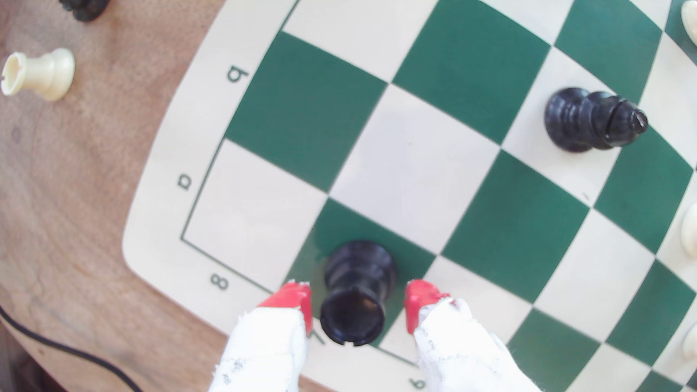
What's the camera's distance to the white rook at pixel (38,73) (cm)? 10.5
the depth at point (34,132) (cm)? 13.1
Find the distance between point (685,115) and the camera. (Unit: cm) 11.5
